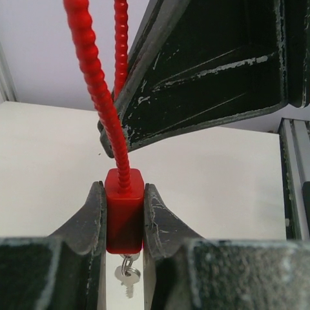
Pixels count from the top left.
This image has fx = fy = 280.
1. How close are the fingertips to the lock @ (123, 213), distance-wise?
Approx. 1.3 inches
